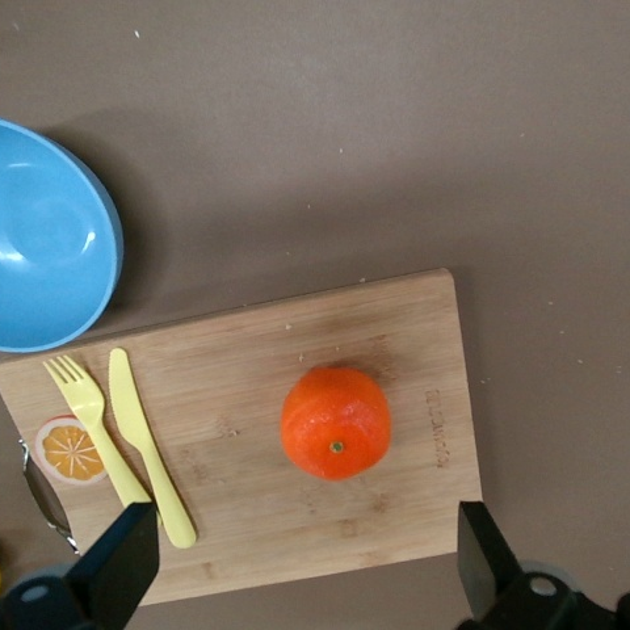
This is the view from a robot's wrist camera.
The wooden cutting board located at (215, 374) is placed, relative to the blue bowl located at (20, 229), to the right in this shot.
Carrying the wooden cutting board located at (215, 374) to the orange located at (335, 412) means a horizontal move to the right in the frame.
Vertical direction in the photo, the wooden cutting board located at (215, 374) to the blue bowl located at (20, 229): up.
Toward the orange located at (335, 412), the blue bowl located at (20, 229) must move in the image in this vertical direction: down.
